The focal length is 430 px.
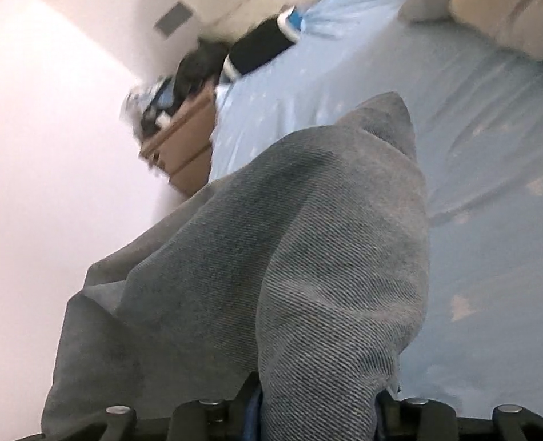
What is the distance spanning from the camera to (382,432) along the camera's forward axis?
8.5cm

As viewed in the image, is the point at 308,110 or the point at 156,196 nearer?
the point at 308,110

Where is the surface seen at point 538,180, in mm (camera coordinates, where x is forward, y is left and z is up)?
(440, -316, 59)

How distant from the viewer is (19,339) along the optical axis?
94.0 cm

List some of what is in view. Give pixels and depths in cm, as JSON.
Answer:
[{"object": "wooden bedside table", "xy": [184, 144], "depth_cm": 157.6}]

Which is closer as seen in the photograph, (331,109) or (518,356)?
(518,356)

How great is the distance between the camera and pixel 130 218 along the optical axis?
1467 mm

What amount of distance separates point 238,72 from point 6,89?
2.682 feet

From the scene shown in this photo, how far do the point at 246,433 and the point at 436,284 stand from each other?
0.426 m

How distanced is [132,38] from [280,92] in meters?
0.994

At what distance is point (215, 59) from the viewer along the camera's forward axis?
4.972 feet

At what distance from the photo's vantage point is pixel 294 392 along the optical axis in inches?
3.76

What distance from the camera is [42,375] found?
942 mm

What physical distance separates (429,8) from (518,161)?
1.413 ft

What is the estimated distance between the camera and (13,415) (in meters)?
0.820

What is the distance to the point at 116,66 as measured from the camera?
5.784ft

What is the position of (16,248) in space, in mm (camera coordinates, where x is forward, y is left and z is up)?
(1052, 723, -53)

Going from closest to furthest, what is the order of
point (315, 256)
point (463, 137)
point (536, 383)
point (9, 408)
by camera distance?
1. point (315, 256)
2. point (536, 383)
3. point (463, 137)
4. point (9, 408)
